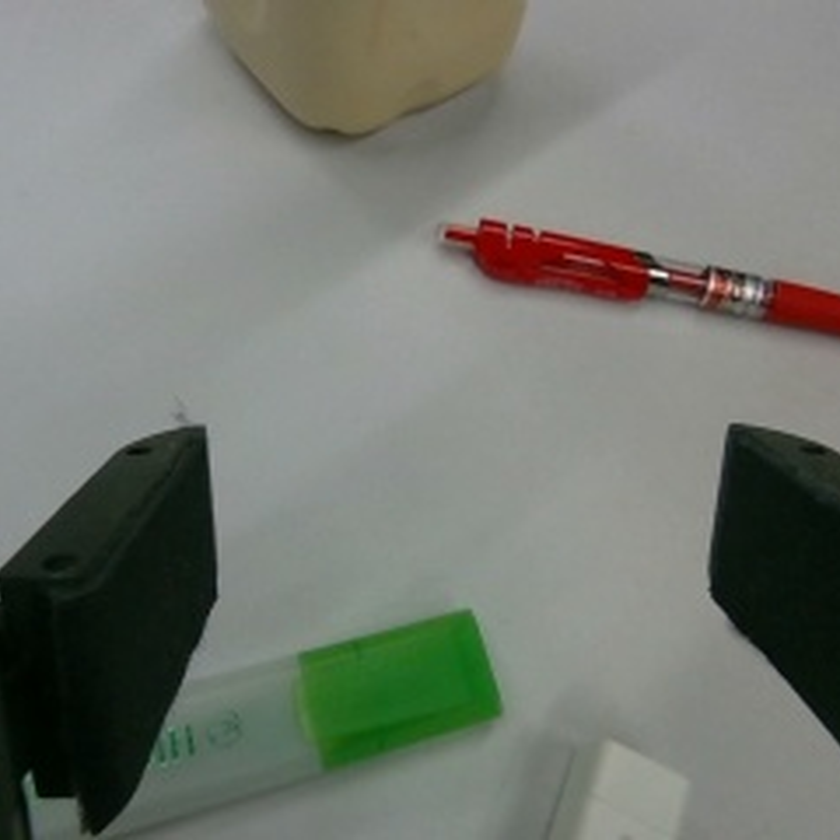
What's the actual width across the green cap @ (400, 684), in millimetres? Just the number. 22
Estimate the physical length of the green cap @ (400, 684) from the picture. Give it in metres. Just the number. 0.040
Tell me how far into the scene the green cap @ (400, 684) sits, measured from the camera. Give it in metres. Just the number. 0.158
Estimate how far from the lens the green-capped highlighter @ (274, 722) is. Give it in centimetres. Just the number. 15.3
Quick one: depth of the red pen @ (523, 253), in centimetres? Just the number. 21.3
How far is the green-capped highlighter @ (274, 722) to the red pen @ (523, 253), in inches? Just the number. 5.4
